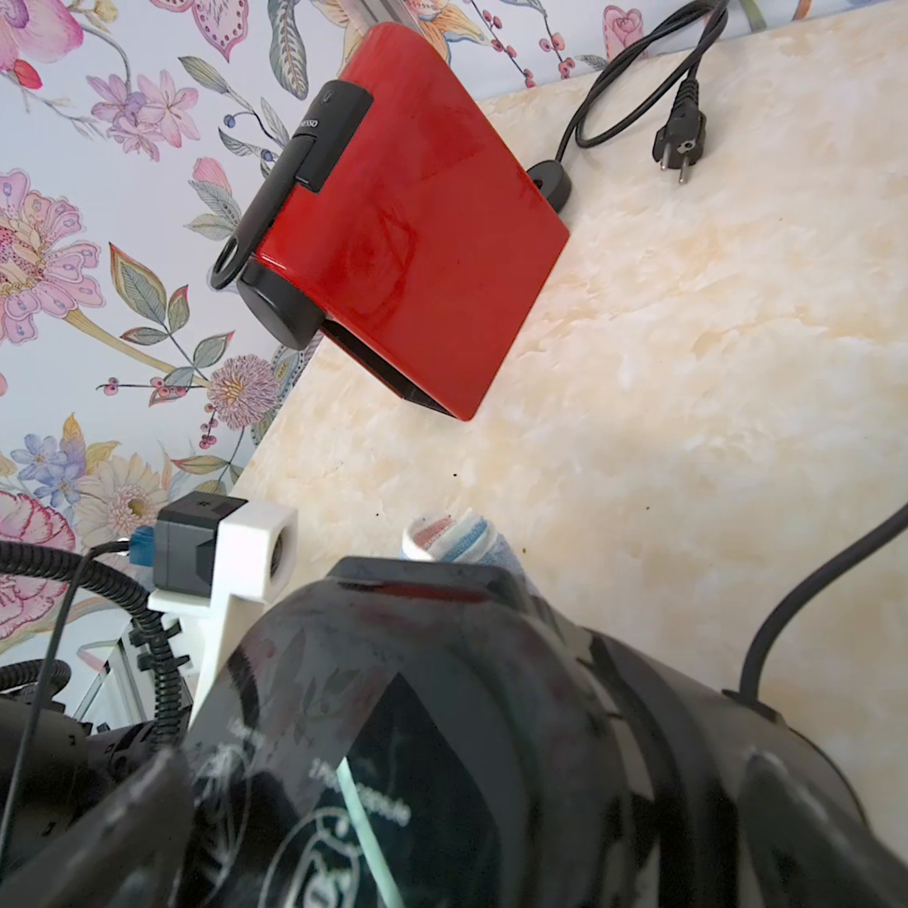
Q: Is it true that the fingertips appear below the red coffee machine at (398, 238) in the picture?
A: Yes.
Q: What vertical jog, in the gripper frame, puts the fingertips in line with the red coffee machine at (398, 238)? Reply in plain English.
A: In the gripper's frame, the vertical correction needed to align with the red coffee machine at (398, 238) is 0.053 meters up.
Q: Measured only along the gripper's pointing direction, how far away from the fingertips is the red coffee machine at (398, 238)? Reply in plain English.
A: The red coffee machine at (398, 238) lies ahead of the gripper tips, along the gripper axis, by 0.352 meters.
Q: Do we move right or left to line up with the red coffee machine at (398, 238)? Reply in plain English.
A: Relative to the end effector, the red coffee machine at (398, 238) falls on the left.
